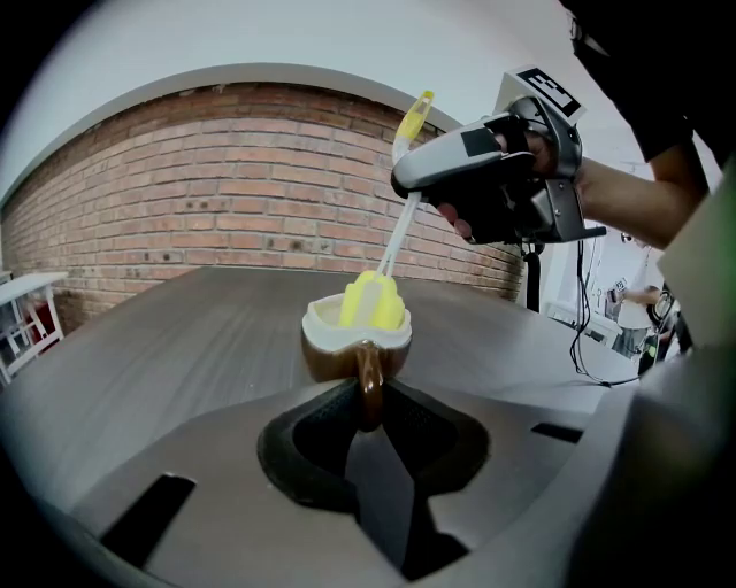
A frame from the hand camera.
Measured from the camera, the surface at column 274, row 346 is 7.3 inches away.
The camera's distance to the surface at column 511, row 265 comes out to 38.3 inches.
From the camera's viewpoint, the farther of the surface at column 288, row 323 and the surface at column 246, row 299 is the surface at column 246, row 299.
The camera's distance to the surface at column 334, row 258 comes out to 24.5 inches.
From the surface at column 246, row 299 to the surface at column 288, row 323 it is 5.2 inches.
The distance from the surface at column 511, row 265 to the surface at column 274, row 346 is 53.4 inches.
